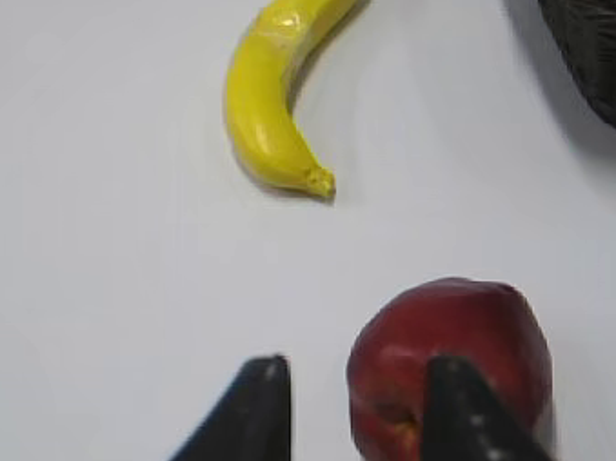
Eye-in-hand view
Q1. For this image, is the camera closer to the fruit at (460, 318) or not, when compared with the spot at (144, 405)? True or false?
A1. True

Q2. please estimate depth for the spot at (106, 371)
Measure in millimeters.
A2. Around 382 mm

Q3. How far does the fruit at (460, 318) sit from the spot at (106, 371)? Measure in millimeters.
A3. Around 159 mm

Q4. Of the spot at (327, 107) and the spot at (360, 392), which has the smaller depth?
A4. The spot at (360, 392)

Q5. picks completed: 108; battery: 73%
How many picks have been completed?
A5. 108 picks

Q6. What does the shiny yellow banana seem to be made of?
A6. Plastic, by the look of it

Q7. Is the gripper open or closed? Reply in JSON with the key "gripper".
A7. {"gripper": "open"}

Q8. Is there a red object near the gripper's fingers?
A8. Yes, there is.

